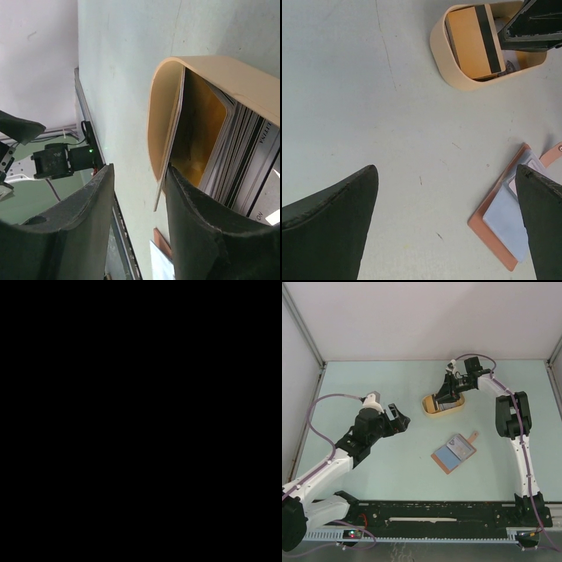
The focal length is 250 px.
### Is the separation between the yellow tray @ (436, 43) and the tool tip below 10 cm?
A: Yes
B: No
B

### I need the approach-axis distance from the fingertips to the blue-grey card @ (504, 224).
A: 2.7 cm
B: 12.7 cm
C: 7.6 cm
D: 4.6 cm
D

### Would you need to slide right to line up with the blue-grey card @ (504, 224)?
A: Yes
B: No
A

